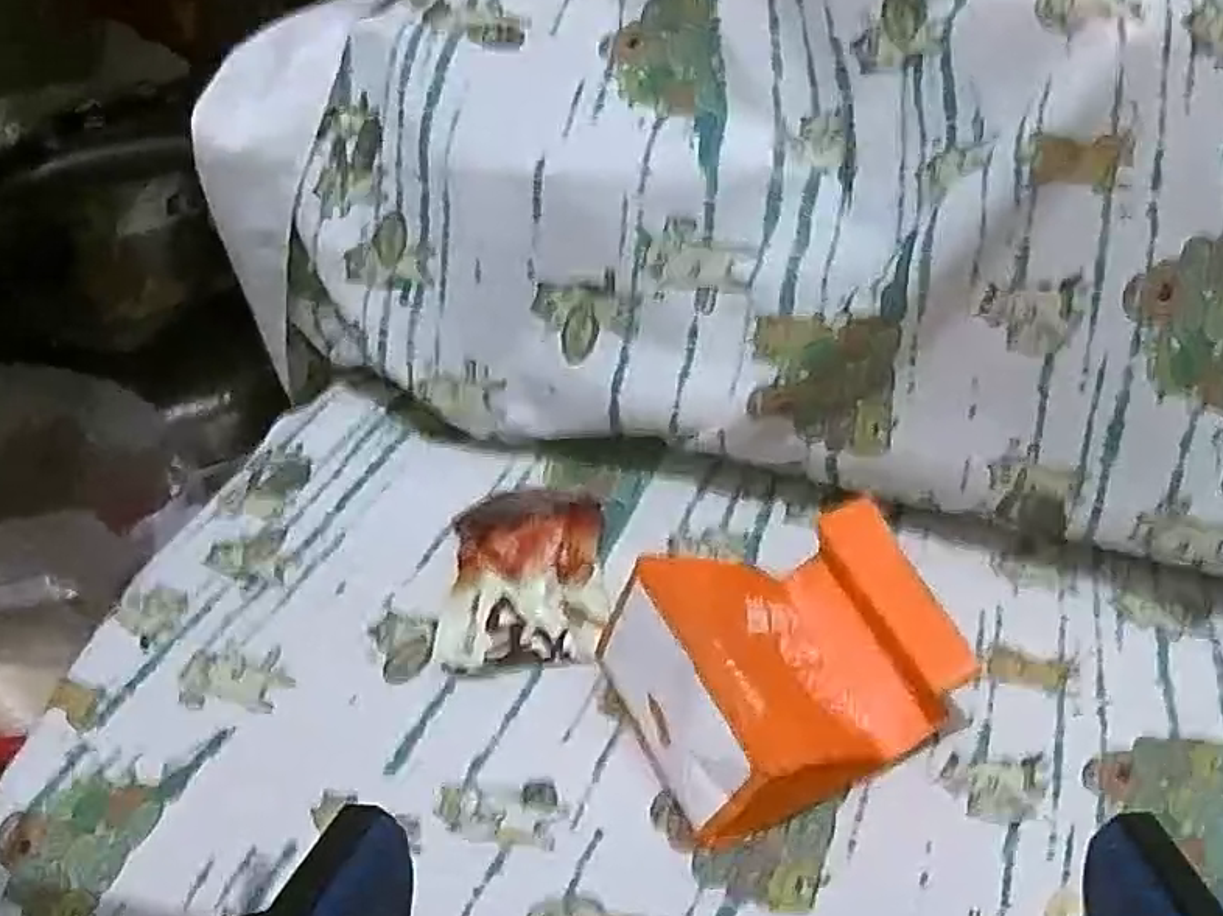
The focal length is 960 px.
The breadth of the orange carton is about 114 millimetres.
